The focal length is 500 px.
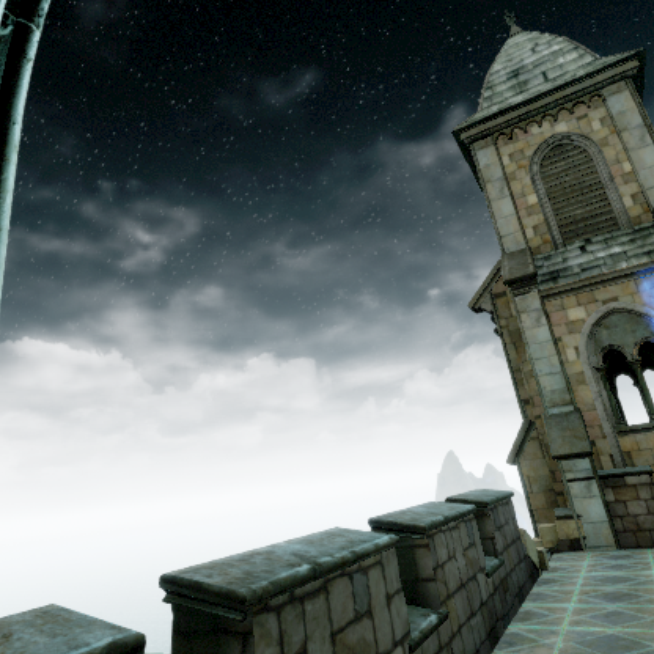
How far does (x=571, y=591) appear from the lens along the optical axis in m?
9.24

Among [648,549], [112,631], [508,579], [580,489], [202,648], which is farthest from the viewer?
[580,489]

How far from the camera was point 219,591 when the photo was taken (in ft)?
9.93

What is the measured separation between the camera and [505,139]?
17.0 meters

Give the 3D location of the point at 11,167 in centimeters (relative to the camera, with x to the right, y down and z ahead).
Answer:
(-79, -40, 119)

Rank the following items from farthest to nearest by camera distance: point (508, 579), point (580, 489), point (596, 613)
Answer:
point (580, 489) → point (508, 579) → point (596, 613)

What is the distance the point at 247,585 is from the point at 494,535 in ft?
21.1

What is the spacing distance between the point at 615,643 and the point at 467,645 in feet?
6.49

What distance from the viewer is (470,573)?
6.82 meters

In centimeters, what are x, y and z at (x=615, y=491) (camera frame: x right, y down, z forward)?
(686, 384, 1281)

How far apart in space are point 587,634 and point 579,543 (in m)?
6.67

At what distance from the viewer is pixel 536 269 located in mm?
15339

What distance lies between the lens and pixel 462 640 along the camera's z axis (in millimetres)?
5942

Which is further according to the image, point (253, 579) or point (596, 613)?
point (596, 613)

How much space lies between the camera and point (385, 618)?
445cm

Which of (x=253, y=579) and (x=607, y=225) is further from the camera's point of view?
(x=607, y=225)

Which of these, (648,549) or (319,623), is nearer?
(319,623)

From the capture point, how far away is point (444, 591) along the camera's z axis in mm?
5791

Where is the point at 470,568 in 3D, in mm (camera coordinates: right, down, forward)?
(1833, 3062, 6883)

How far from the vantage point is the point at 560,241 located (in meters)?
15.7

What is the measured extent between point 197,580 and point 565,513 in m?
12.5

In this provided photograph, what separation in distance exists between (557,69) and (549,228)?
6124mm

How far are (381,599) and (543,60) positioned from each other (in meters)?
19.2
